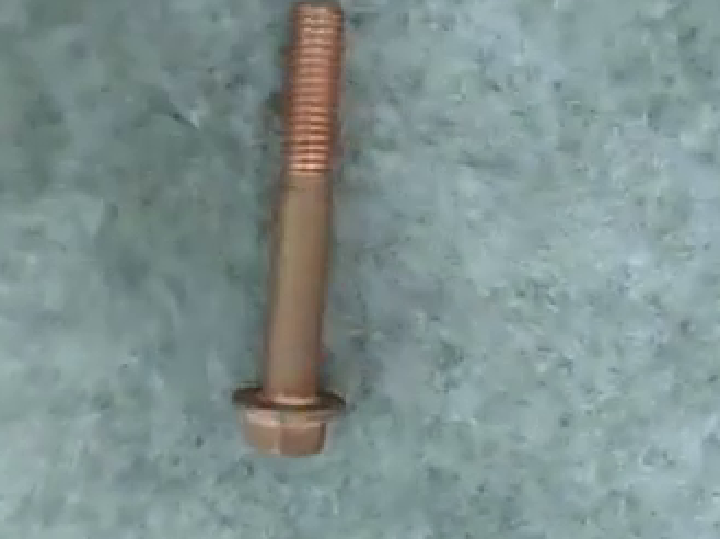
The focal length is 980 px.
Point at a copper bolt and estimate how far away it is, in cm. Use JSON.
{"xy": [296, 224], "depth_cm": 16.9}
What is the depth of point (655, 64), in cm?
16.6
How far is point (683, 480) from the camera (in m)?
0.189
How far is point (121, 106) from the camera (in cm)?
17.1
